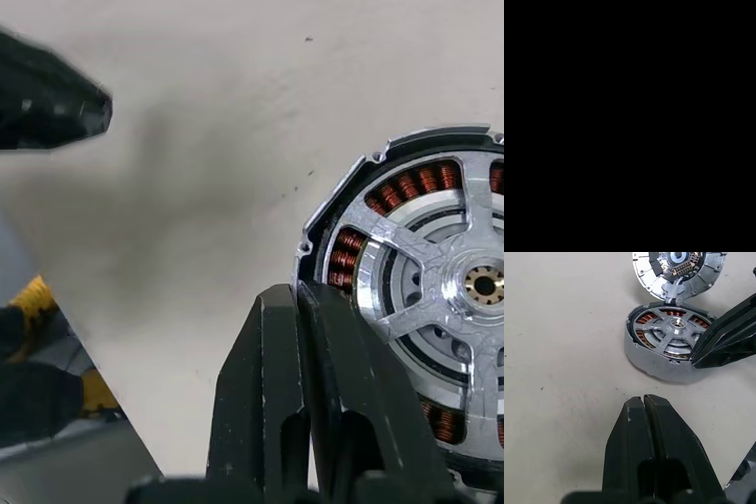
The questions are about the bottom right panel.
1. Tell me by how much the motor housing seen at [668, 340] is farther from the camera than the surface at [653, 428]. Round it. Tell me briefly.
Something like 10 cm.
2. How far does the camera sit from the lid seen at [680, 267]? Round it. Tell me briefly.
About 19 cm from the camera.
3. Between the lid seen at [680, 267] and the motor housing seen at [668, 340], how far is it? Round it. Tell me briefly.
Close to 7 cm.
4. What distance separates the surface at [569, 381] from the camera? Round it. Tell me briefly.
16 cm from the camera.
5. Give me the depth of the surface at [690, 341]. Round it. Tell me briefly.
17 cm.
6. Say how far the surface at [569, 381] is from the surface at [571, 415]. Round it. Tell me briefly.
3 cm
